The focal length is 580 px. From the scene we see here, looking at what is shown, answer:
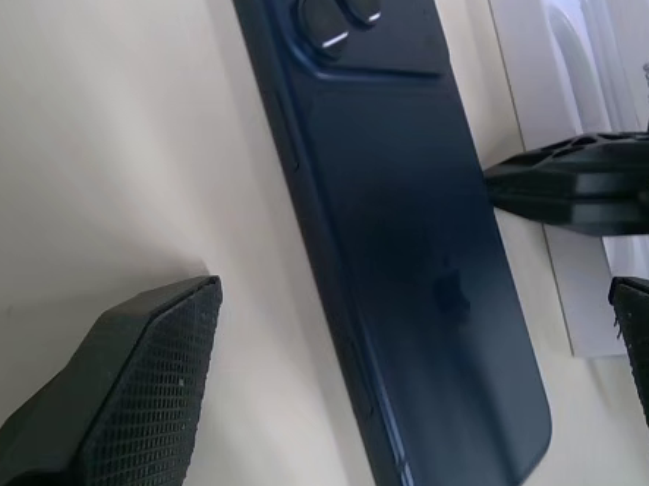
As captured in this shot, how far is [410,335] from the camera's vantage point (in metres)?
0.14

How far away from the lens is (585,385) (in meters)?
0.22

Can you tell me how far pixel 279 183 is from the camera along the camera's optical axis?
0.409 feet

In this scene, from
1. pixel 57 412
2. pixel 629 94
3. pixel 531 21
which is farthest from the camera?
pixel 629 94

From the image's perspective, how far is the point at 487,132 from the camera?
203 millimetres

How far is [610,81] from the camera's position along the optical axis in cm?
31.4

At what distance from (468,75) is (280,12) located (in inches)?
3.83

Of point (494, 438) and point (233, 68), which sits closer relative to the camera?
point (233, 68)

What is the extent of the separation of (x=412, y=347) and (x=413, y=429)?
0.061 ft

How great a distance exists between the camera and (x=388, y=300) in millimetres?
133

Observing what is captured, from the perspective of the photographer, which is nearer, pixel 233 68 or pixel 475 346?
pixel 233 68

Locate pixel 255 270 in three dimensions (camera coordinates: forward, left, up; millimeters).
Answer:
(116, 13, -5)

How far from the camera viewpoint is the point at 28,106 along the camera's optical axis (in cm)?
9.0

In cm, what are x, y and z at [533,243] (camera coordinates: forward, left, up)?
(21.3, -7.9, 0.0)

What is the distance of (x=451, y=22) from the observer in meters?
0.20

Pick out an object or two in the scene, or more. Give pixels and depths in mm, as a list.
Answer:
- oval imprint (575, 56): 274 mm

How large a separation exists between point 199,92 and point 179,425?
6.3 centimetres

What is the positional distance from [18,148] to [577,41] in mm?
272
